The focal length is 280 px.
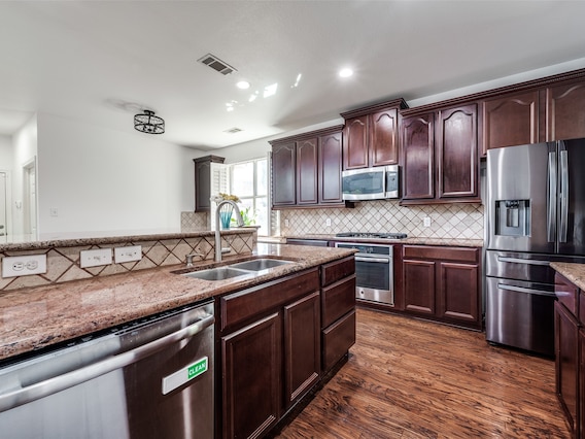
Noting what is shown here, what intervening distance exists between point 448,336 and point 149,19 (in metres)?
3.72

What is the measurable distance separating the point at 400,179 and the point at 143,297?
3.05m

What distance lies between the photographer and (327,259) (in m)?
1.93

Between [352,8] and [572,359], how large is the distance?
2446 mm

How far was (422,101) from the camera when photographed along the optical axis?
11.6 feet

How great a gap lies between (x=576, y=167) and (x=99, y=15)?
12.2 feet

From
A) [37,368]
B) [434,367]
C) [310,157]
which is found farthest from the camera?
[310,157]

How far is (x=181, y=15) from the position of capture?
6.77 ft

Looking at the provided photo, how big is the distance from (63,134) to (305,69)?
3.70 meters

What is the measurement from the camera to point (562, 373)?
1561 mm

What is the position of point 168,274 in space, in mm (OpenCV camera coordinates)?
(-638, 284, 1469)

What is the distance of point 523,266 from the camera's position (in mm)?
2362

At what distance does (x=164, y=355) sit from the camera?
1013 mm

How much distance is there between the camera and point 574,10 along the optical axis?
198 cm

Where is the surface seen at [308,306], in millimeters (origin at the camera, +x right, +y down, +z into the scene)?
(101, 540, 1755)

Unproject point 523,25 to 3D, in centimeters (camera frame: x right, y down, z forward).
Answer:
(177, -148, 213)

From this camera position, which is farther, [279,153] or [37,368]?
[279,153]

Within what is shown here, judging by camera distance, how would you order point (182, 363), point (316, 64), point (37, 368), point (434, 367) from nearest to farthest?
point (37, 368)
point (182, 363)
point (434, 367)
point (316, 64)

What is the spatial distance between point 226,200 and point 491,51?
2.67 meters

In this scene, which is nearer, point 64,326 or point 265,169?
point 64,326

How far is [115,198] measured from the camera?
15.6 ft

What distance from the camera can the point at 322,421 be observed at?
1646 millimetres

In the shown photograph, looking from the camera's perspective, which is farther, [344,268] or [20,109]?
[20,109]
